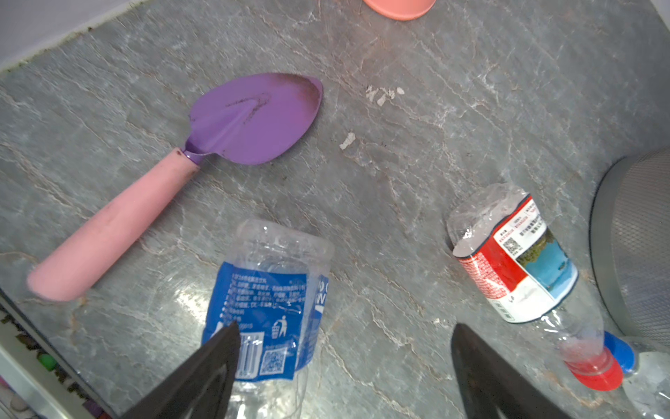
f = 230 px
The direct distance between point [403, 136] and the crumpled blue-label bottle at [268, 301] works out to 167 mm.
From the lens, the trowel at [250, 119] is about 156 mm away.
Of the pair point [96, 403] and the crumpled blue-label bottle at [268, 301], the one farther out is point [96, 403].
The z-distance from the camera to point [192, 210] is 167 mm.
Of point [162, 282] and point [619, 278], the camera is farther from point [619, 278].
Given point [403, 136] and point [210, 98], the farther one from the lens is point [403, 136].
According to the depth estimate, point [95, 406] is 150 mm from the camera.
